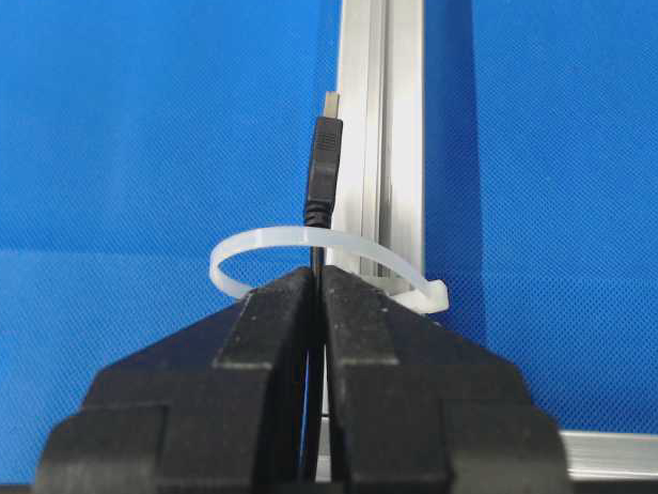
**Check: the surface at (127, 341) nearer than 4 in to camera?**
No.

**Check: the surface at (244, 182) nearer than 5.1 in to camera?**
No.

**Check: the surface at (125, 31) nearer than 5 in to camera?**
No.

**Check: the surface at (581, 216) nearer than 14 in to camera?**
Yes.

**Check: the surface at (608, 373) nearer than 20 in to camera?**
Yes.

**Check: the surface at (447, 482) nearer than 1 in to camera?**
No.

